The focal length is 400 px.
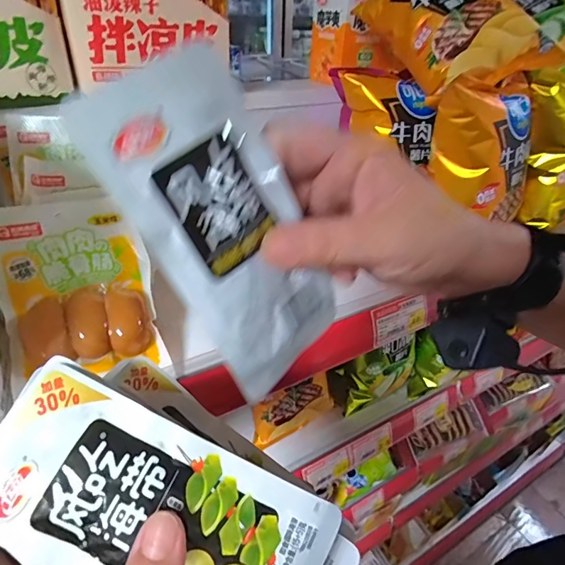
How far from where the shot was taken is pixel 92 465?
0.548ft

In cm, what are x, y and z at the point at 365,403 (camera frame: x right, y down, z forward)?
(11.9, 17.2, 57.0)

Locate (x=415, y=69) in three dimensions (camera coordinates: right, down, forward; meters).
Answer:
(0.144, -0.230, 0.434)

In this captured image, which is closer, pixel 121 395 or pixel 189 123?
pixel 189 123

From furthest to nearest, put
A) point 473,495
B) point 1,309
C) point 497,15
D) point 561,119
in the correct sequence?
point 473,495, point 561,119, point 497,15, point 1,309

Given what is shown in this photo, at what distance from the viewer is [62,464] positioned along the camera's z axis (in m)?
0.166

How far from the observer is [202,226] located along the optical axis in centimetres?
16.1

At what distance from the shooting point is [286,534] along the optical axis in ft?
0.574

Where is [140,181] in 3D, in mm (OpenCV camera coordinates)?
(-51, -36, 144)

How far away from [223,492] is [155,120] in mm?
154

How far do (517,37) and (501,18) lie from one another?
24 millimetres

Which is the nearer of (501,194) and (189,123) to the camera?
(189,123)

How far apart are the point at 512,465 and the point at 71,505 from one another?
1.507 metres

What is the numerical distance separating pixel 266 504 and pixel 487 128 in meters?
0.370

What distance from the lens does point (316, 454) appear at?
0.536m

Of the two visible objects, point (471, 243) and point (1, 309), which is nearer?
point (471, 243)

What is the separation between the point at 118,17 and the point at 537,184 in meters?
0.481

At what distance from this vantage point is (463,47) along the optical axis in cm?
38.8

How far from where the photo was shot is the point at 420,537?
3.724 ft

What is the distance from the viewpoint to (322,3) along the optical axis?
20.88 inches

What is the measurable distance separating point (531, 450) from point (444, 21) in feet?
4.610

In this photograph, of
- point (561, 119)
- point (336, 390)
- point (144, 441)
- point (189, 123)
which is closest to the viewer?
point (189, 123)

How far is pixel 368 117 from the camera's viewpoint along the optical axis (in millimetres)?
449
